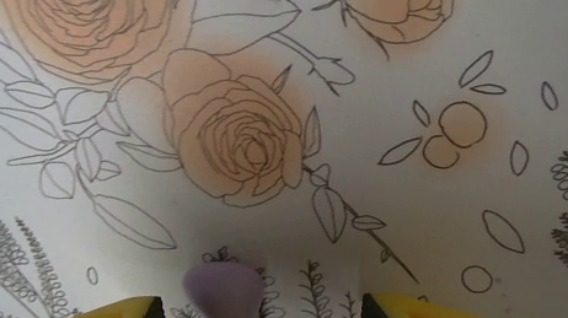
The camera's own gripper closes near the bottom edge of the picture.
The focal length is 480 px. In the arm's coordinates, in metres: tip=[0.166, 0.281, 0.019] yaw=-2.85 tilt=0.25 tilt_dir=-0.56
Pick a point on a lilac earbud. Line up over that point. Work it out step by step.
Lilac earbud: at (225, 289)
Where the gripper would land: (269, 293)
Offset right in the image ≈ -0.009 m
Offset up in the image ≈ 0.003 m
Image right, in the arm's axes = (cos(yaw), sin(yaw)) = (cos(-2.85), sin(-2.85)) = (-0.958, -0.287)
Image up, in the arm's axes = (-sin(yaw), cos(yaw)) = (0.287, -0.958)
Move = offset right × image right + offset up × image up = -0.009 × (-0.958, -0.287) + 0.003 × (0.287, -0.958) = (0.009, 0.000) m
Goal = tip + move = (0.166, 0.281) + (0.009, 0.000) = (0.175, 0.281) m
Length of the move = √(0.009² + 0.000²) = 0.009 m
Lined up before the move (within 0.02 m)? 0.009 < 0.02, so yes
